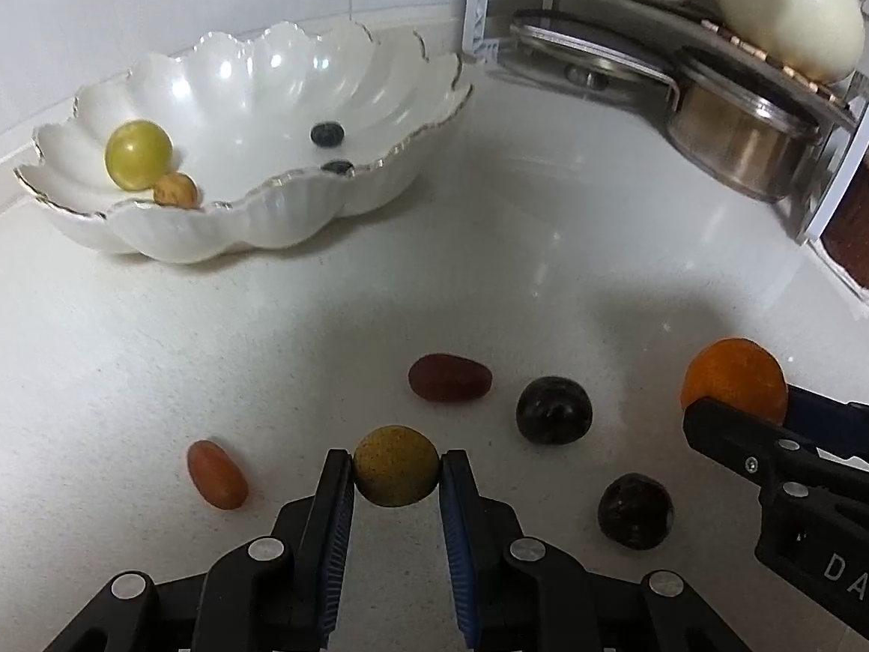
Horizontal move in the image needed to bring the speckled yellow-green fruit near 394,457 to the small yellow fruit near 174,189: left.
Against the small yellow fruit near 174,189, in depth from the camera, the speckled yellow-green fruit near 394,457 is closer.
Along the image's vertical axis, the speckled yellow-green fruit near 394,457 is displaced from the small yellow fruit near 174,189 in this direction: down.
